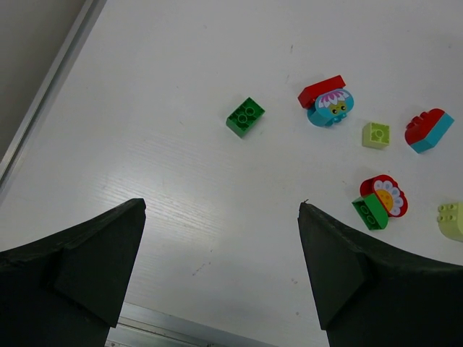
Prompt: Which way across the photo must the yellow-green brick @ 451,212 be dragged so that it reaches the small green brick @ 248,113? Answer right or left.
Response: left

Prompt: Would the gripper, opening to 1 cm, be wide enough for the small green brick @ 248,113?
Response: no

Prompt: In the image, does the small green brick @ 248,113 appear up or down from the yellow-green brick @ 451,212?
Response: up

